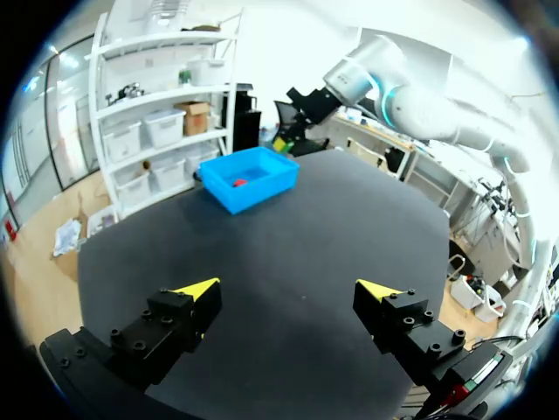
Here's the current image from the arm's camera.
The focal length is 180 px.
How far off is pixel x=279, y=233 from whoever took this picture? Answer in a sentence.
The depth of pixel x=279, y=233 is 39.7 cm.
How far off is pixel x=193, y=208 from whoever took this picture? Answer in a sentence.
The depth of pixel x=193, y=208 is 40.9 cm.
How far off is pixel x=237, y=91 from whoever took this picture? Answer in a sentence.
The depth of pixel x=237, y=91 is 154.6 cm.
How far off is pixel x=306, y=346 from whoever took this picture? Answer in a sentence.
The depth of pixel x=306, y=346 is 22.4 cm.
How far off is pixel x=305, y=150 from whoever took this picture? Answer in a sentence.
The depth of pixel x=305, y=150 is 169.5 cm.
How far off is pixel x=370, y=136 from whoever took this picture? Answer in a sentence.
The depth of pixel x=370, y=136 is 280.3 cm.
